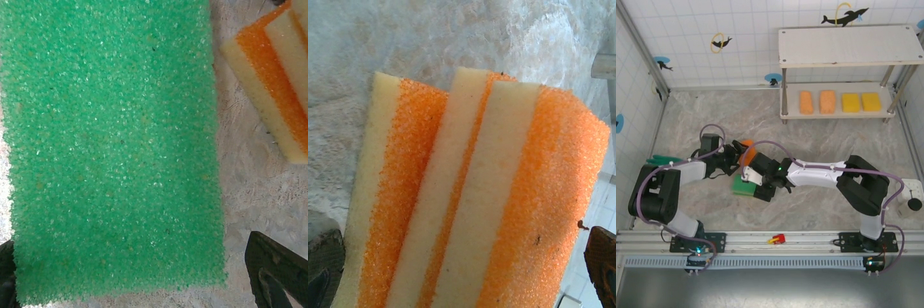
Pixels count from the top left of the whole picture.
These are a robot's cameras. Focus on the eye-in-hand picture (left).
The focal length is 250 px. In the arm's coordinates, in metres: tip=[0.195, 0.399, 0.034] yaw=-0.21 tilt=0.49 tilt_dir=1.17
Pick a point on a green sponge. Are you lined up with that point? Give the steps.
Green sponge: pixel (113, 148)
Spot straight below the gripper: (134, 227)
Gap right in the image ≈ -0.010 m
Gap up in the image ≈ 0.037 m
Image right, in the arm's axes = (cos(yaw), sin(yaw)) = (cos(-0.21), sin(-0.21)) = (0.978, -0.208)
Image up, in the arm's axes = (-sin(yaw), cos(yaw)) = (0.208, 0.978)
Move = gap right * image right + gap up * image up = -0.010 * (0.978, -0.208) + 0.037 * (0.208, 0.978) = (-0.002, 0.038) m
Goal = tip + move = (0.195, 0.399) + (-0.002, 0.038) = (0.193, 0.437) m
Length of the move = sqrt((-0.002)^2 + 0.038^2) = 0.038 m
Lined up (within 0.02 m)? 0.038 >= 0.02, so no
